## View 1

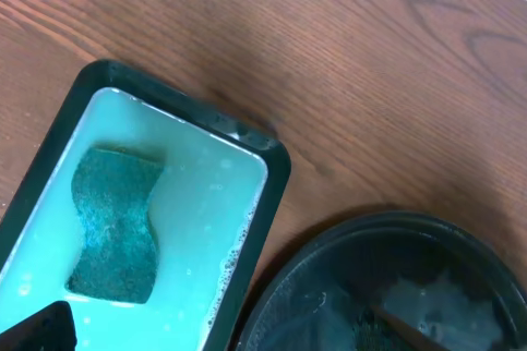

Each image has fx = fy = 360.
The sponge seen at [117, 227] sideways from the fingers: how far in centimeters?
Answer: Left by 7.6 cm.
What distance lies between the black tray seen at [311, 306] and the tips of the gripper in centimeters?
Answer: 26.0 cm.
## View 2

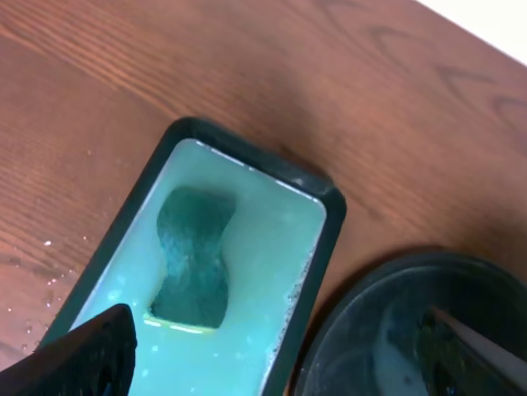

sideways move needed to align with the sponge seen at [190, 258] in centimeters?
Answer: Left by 7.5 cm.
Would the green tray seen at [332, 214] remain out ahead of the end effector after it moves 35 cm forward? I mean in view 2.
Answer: No.
